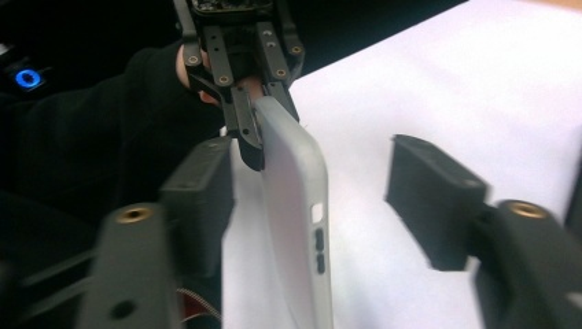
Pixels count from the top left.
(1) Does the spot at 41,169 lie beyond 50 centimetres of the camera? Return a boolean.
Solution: False
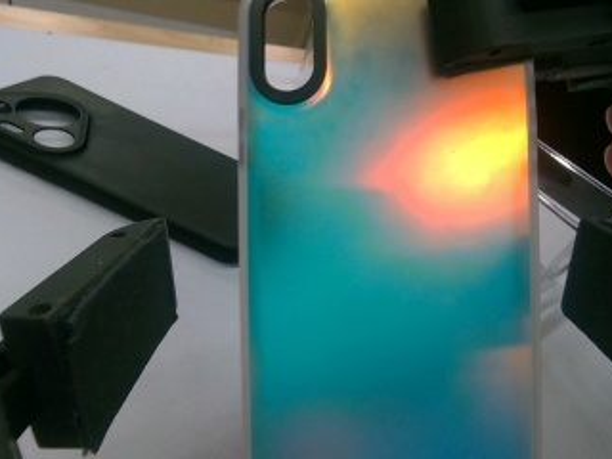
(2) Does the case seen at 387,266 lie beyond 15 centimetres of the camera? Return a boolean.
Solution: False
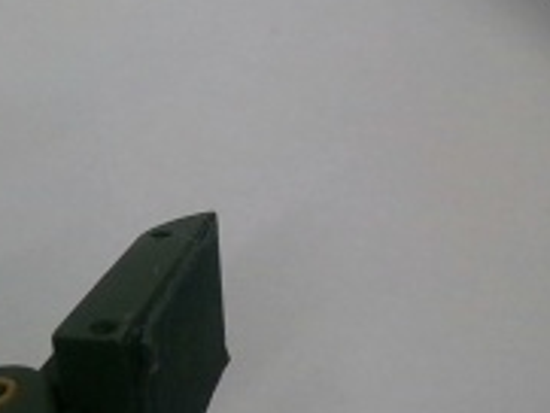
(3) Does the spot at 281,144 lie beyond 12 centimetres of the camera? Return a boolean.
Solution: True
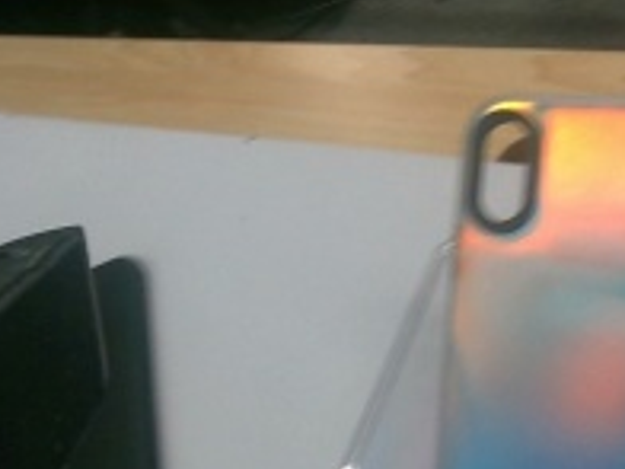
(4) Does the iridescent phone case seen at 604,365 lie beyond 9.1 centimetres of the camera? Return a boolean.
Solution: True
